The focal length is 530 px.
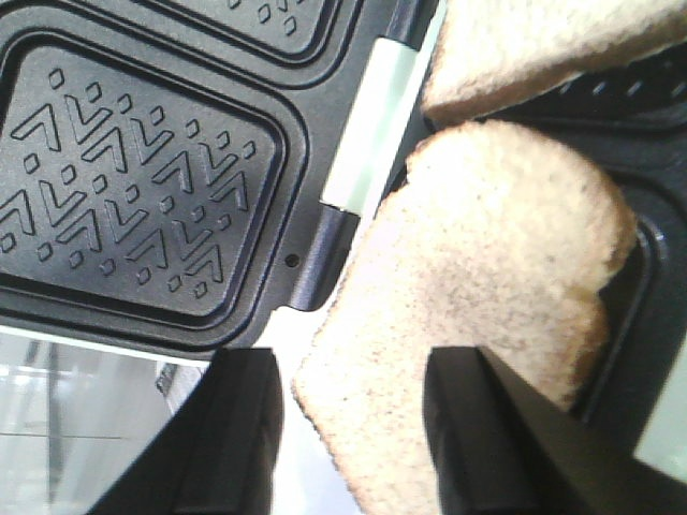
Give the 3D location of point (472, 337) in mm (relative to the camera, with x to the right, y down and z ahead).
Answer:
(40, 28, 161)

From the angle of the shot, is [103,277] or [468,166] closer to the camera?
[468,166]

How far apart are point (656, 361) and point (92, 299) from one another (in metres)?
0.204

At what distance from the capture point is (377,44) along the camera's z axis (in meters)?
0.235

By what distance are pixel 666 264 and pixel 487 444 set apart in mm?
77

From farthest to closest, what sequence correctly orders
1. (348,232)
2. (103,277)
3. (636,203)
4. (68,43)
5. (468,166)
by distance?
(348,232) → (103,277) → (68,43) → (468,166) → (636,203)

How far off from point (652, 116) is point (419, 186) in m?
0.073

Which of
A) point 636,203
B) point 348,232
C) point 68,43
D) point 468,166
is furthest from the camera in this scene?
point 348,232

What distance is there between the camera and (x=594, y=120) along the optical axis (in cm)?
15.6

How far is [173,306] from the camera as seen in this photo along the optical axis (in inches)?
9.25

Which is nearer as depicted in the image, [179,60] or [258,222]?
[179,60]

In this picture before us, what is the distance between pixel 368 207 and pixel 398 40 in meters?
0.075

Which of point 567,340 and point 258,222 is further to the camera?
point 258,222

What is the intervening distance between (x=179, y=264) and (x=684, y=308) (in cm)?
18.5

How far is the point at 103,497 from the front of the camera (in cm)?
7.4

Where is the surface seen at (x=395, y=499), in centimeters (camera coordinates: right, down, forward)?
(1.8, 8.1, 16.9)

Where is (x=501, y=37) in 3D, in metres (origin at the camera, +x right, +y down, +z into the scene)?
(0.050, -0.065, 0.165)

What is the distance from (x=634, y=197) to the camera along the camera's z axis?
0.140 m

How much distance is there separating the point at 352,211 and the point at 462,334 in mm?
96

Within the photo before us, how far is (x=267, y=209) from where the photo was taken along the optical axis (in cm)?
23.9

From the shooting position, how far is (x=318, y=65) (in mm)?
231

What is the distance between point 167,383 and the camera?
1.943 ft

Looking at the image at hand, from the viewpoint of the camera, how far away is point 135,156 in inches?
8.57
